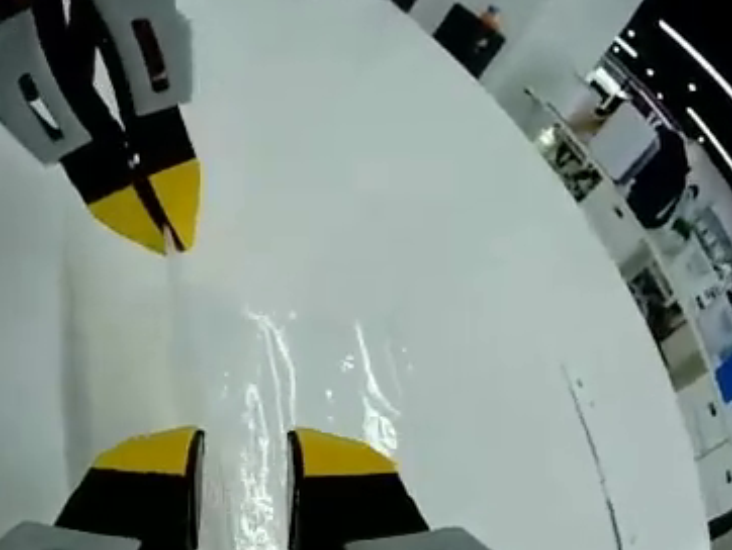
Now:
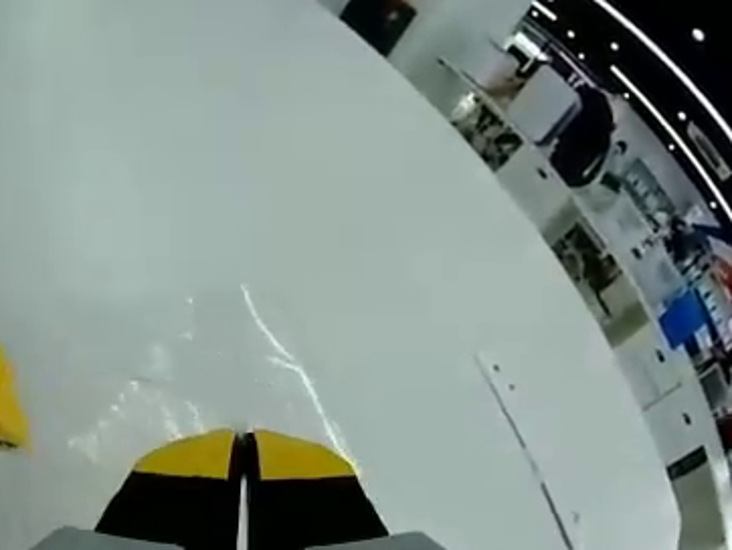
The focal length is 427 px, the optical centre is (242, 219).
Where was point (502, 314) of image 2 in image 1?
[585, 337]
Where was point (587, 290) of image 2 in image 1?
[652, 334]
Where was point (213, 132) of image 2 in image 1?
[339, 133]
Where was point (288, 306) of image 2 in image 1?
[412, 300]
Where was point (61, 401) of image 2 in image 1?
[208, 366]
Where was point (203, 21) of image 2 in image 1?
[317, 29]
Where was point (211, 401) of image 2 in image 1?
[347, 380]
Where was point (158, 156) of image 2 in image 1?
[293, 148]
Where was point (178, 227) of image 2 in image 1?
[316, 215]
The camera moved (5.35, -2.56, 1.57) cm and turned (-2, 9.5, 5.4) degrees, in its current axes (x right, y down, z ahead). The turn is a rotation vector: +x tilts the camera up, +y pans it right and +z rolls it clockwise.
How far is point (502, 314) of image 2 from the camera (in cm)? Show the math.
Same point in image 1: (585, 337)
Lens distortion: too large to triangulate
Depth by eye ~ 50.5 cm
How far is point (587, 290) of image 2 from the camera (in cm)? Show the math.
Same point in image 1: (652, 334)
Lens distortion: too large to triangulate
Depth by eye ~ 309.9 cm
